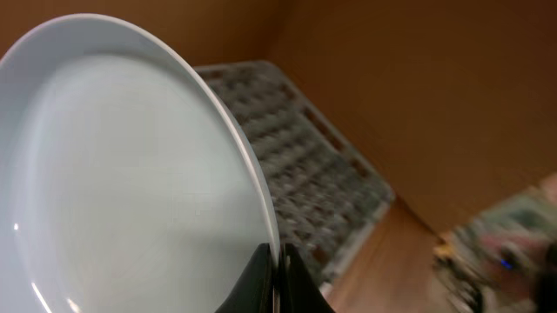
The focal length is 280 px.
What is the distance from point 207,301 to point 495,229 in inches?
107.10

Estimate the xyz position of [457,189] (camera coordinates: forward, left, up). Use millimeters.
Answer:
(762, -483, -88)

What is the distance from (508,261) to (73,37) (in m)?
2.914

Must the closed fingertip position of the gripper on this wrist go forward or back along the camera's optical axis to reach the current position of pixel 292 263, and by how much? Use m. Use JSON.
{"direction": "back", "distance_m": 0.020}

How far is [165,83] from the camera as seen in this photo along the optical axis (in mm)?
115

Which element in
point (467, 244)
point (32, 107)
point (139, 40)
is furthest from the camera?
point (467, 244)

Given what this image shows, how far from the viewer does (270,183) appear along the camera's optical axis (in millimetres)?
596

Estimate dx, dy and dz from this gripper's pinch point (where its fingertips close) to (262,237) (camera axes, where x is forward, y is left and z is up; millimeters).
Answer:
(8, 5, 4)

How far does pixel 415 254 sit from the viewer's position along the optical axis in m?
0.737

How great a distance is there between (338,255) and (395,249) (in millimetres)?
262

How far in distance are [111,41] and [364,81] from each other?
2.490 feet

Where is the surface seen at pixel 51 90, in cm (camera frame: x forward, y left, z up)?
(13.3, 10.9, 3.1)

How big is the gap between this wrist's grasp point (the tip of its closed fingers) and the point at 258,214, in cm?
1.7

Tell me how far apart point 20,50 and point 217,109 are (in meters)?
0.096

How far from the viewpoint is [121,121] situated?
12.8 cm

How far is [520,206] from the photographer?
2.037 meters

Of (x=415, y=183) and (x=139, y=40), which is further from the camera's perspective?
(x=415, y=183)

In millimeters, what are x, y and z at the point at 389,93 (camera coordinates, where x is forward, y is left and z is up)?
(767, -299, 173)

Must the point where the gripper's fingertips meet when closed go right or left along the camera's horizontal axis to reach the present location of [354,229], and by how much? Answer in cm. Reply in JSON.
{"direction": "right", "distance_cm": 16.4}

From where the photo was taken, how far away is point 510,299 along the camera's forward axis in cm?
199.2

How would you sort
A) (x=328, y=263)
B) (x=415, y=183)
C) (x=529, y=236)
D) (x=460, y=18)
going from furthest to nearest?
(x=529, y=236) > (x=415, y=183) > (x=460, y=18) > (x=328, y=263)

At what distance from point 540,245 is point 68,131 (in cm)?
282.7

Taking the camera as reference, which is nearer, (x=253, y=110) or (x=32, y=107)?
(x=32, y=107)

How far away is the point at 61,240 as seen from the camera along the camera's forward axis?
5.70 inches

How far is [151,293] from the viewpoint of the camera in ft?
0.422

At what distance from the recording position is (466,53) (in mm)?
648

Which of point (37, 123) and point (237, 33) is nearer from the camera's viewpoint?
point (37, 123)
